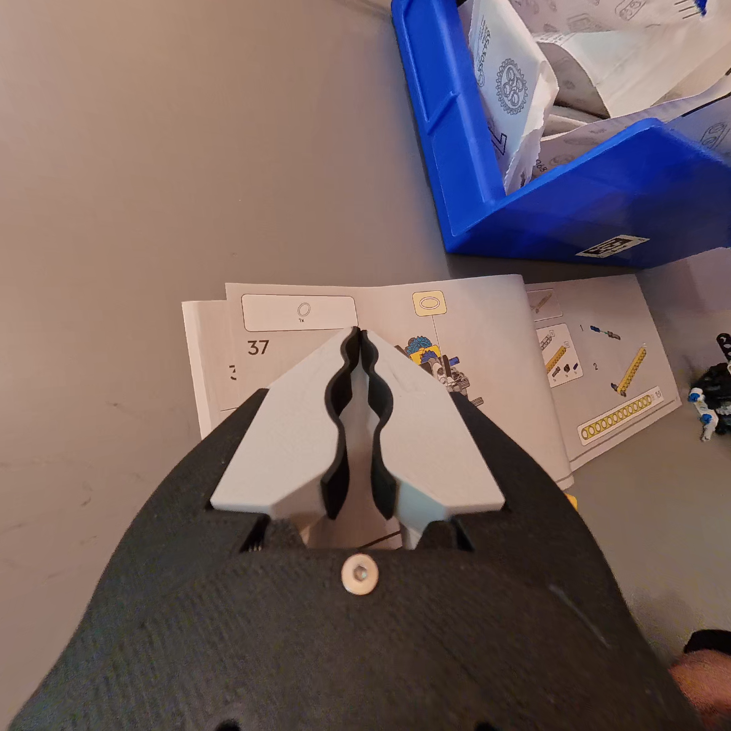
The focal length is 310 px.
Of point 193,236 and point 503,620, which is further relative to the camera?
point 193,236

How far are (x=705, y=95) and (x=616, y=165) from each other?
34 mm

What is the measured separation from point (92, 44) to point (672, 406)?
443 millimetres

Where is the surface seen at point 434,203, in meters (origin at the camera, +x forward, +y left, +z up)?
(0.194, -0.044, 0.102)

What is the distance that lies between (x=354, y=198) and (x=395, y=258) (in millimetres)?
40

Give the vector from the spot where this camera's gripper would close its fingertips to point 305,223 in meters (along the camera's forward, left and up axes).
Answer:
(0.003, 0.030, 0.058)

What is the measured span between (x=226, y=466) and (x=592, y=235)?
240 mm

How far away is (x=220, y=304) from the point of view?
0.130 m

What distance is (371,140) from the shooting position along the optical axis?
0.185m

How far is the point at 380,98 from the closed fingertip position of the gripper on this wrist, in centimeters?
16.2

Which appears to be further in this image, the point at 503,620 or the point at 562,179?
the point at 562,179

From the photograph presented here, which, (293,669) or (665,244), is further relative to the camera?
(665,244)

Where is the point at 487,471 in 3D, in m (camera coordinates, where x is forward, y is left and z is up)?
(0.072, -0.029, -0.025)

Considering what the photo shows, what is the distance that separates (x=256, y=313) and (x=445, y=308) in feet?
0.321

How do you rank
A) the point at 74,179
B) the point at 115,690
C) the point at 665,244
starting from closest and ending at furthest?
the point at 115,690 → the point at 74,179 → the point at 665,244

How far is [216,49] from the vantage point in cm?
15.3

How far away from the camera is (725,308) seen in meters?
0.377

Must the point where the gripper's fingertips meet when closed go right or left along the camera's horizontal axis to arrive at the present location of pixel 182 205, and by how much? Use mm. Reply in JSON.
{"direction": "left", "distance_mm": 79}

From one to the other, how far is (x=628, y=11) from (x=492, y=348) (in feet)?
0.516

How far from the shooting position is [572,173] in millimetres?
118

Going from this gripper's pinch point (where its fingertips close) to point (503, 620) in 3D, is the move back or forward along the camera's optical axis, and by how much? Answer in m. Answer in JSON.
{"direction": "back", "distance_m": 0.107}

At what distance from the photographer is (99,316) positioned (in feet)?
0.367

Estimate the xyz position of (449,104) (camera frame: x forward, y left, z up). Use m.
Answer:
(0.152, -0.042, 0.129)

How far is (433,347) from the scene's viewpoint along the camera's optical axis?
16.1 centimetres

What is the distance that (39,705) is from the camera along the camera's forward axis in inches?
1.60

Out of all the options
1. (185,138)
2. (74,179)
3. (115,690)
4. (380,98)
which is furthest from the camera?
(380,98)

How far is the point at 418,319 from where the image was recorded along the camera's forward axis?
0.531 feet
